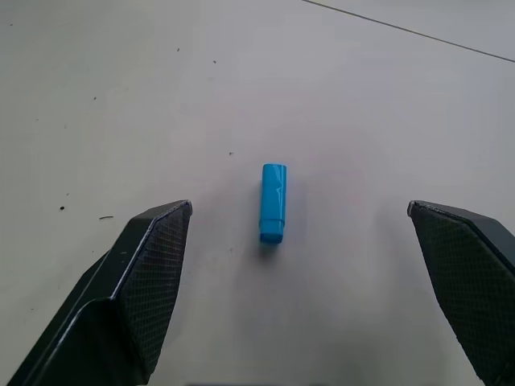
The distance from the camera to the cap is twelve centimetres.
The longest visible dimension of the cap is three centimetres.
